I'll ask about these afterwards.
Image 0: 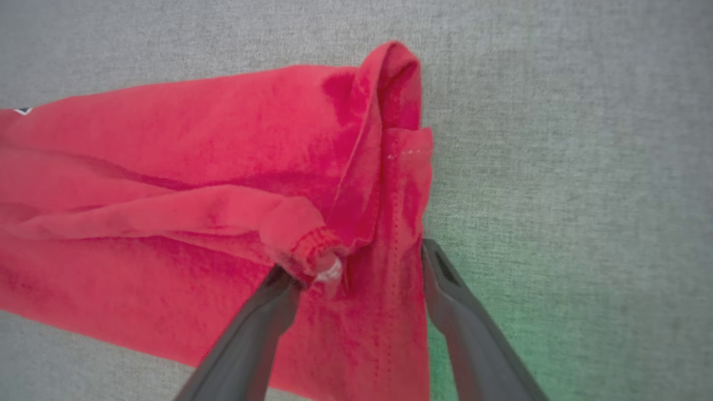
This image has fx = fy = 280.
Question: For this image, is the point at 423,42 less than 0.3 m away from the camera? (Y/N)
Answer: Y.

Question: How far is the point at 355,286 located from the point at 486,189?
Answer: 0.063 m.

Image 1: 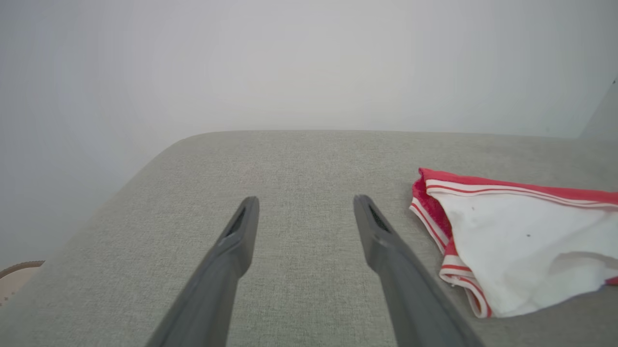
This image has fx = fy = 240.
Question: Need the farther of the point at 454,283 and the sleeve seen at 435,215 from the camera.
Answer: The sleeve seen at 435,215.

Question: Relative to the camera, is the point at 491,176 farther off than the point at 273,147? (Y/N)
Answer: N.

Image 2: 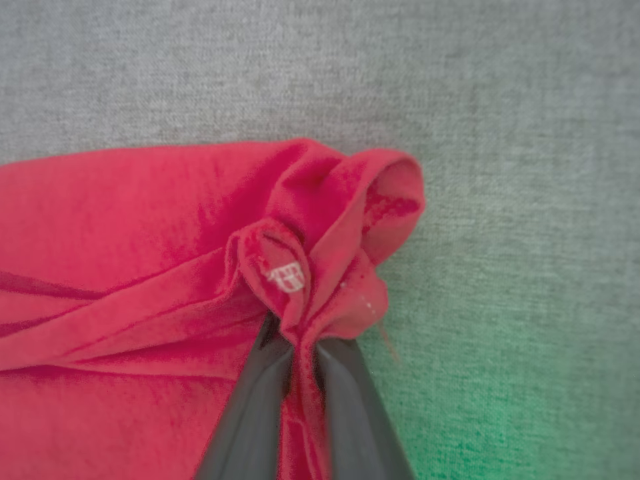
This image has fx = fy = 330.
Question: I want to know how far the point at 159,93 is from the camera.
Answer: 0.103 m.

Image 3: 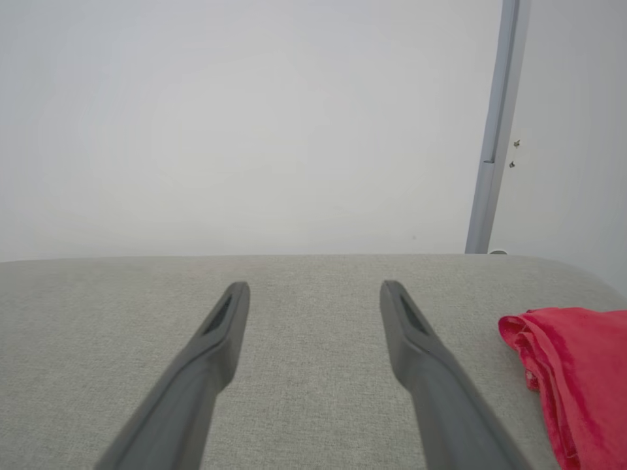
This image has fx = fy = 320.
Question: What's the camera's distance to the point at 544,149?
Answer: 0.547 m.

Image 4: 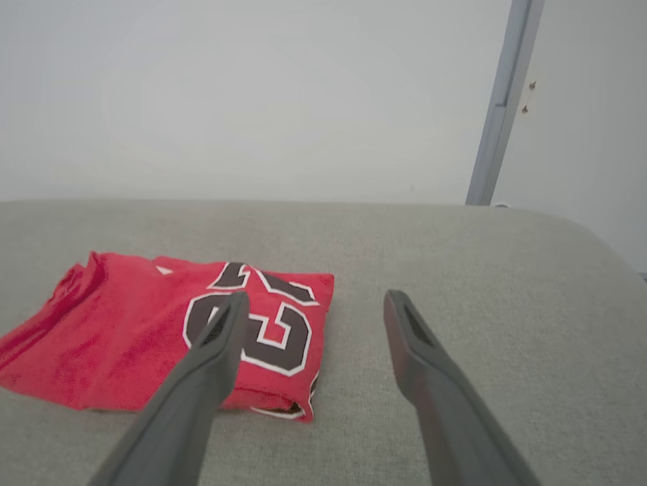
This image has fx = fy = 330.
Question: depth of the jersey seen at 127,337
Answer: 0.203 m.

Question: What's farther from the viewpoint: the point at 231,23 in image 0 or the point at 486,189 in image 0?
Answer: The point at 231,23 in image 0.

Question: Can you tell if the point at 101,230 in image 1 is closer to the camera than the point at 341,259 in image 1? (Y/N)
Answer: N.

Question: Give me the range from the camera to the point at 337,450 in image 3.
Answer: 0.205 m.

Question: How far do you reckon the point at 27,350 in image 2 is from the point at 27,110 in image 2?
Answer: 0.084 m.

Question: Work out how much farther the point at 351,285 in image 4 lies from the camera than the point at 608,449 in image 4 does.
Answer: 0.106 m.

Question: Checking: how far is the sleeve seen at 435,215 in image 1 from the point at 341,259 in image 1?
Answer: 0.103 m.

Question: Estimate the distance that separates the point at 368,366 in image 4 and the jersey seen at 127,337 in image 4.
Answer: 0.159 m.

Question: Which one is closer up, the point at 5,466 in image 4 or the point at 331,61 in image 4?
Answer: The point at 5,466 in image 4.

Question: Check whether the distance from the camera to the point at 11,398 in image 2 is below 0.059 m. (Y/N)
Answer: N.

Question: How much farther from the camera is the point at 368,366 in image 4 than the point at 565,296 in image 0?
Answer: 0.138 m.

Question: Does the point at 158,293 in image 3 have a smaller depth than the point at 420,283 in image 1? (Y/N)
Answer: N.

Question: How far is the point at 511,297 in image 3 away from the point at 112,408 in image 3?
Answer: 0.359 m.

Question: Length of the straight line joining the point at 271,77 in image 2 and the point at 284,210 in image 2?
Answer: 0.044 m.

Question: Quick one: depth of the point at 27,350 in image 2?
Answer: 0.096 m.

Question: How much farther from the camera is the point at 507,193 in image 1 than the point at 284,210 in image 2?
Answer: 0.135 m.

